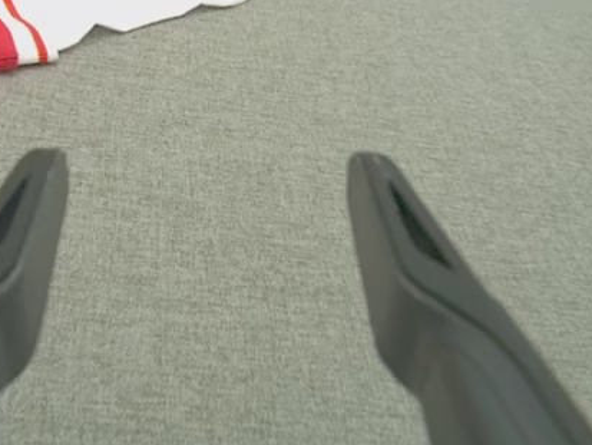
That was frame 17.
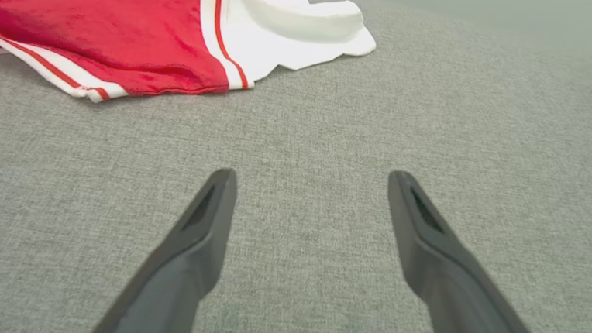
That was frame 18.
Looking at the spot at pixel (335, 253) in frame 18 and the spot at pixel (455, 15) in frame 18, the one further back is the spot at pixel (455, 15) in frame 18.
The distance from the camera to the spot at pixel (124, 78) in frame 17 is 25.7cm.
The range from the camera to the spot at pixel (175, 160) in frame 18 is 18.1cm.
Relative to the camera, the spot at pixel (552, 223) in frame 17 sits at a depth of 27.2cm.
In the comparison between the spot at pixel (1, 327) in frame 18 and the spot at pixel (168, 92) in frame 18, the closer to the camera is the spot at pixel (1, 327) in frame 18.
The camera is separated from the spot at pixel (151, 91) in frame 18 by 20.3cm.
